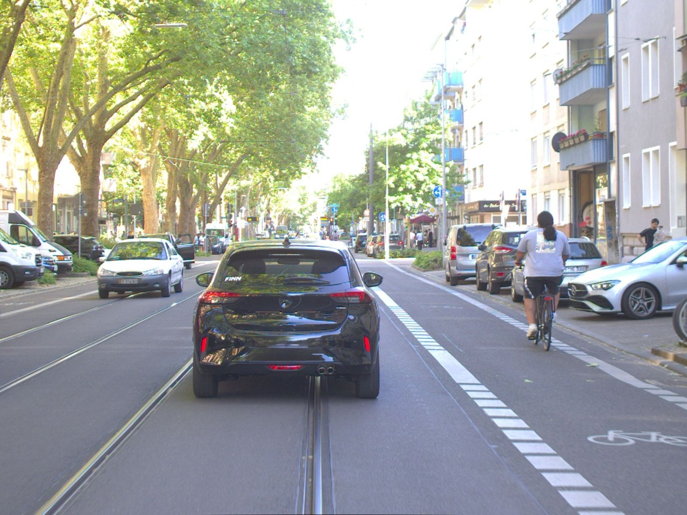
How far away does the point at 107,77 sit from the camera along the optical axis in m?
72.9

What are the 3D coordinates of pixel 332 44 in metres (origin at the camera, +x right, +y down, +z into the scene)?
(-0.47, -8.74, 60.77)

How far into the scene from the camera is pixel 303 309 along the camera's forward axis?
1253 cm

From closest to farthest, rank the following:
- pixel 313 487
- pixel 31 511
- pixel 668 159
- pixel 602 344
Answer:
pixel 31 511 < pixel 313 487 < pixel 602 344 < pixel 668 159

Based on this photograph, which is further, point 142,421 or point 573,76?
point 573,76

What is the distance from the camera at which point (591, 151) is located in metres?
56.8

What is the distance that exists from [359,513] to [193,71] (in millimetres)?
62916

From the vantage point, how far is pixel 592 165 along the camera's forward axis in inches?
2288

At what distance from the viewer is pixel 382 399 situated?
1290cm

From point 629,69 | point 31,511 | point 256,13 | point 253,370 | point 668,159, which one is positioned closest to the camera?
point 31,511

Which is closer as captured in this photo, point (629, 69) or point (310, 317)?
point (310, 317)

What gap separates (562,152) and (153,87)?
1975cm

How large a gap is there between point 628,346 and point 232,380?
383 inches

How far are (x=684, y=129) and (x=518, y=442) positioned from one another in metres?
33.8

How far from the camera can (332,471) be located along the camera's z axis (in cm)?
938

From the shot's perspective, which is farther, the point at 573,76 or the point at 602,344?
the point at 573,76

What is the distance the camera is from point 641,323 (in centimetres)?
2526

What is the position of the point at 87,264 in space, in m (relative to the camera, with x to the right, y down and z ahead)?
(-10.03, 0.25, 57.57)

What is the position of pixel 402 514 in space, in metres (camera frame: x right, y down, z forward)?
(0.33, 1.40, 8.05)

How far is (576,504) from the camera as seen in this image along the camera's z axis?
8.63 meters

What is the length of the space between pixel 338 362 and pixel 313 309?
0.50 meters

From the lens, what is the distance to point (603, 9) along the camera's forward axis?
178ft

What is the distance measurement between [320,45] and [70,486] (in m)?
52.2
